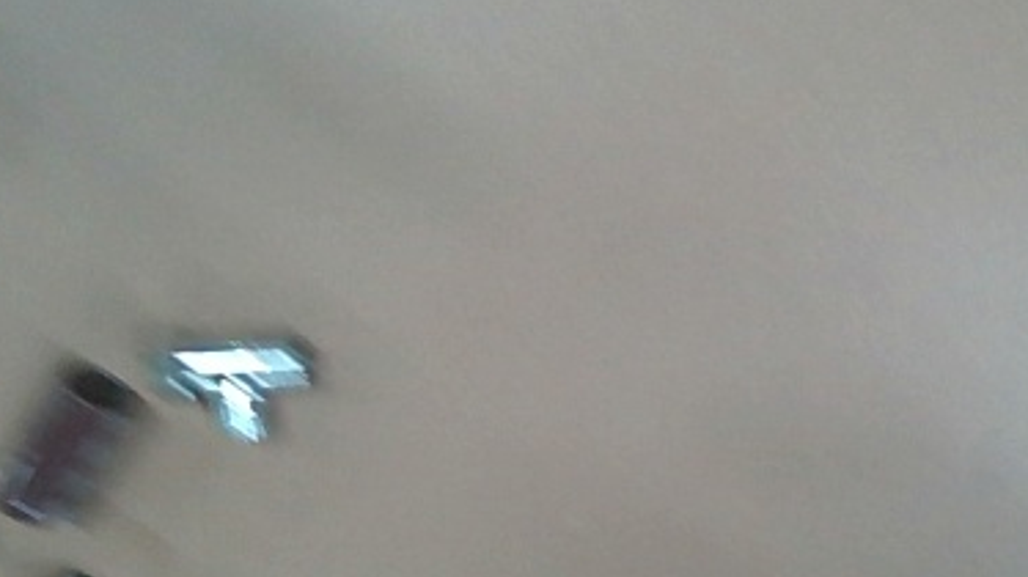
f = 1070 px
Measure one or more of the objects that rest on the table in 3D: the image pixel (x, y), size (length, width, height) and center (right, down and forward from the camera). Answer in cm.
1. shiny metal T-shaped fitting: [237, 380]; [6.0, 4.2, 1.7]; [-11.1, 3.4, 44.5] cm

